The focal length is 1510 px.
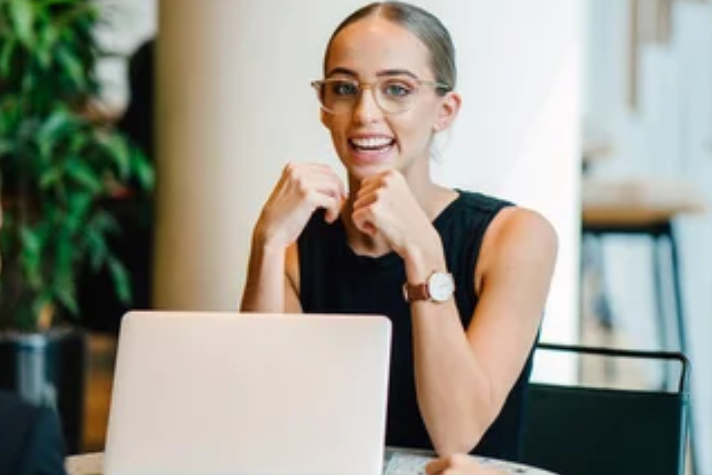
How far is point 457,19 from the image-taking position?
3339 mm

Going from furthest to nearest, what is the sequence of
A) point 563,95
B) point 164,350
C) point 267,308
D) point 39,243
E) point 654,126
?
point 654,126
point 39,243
point 563,95
point 267,308
point 164,350

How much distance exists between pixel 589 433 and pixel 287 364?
2.41 ft

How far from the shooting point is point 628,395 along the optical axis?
2327mm

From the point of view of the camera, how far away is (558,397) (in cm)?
241

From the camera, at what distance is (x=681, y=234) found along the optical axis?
19.4ft

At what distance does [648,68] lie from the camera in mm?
7086

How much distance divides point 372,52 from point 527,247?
0.35 meters

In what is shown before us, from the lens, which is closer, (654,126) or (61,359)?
(61,359)

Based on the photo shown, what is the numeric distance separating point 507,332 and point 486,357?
53 mm

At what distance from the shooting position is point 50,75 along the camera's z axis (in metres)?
4.73

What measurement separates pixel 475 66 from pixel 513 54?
9cm

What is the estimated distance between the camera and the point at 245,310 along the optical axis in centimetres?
219

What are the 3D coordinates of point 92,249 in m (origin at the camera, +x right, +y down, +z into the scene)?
(-0.84, 0.04, 4.91)

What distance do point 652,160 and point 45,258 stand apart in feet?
11.0

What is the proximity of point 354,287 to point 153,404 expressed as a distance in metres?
0.48

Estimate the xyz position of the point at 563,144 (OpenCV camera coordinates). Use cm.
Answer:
(47, -21, 340)

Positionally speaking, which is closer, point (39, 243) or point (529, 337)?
point (529, 337)

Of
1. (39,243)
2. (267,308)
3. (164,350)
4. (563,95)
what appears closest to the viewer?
(164,350)

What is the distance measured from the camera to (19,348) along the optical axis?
479 cm

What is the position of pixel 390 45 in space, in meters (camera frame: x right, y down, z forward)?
(0.05, -0.27, 2.16)

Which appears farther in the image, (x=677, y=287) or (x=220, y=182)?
(x=677, y=287)

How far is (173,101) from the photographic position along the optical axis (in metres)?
3.71
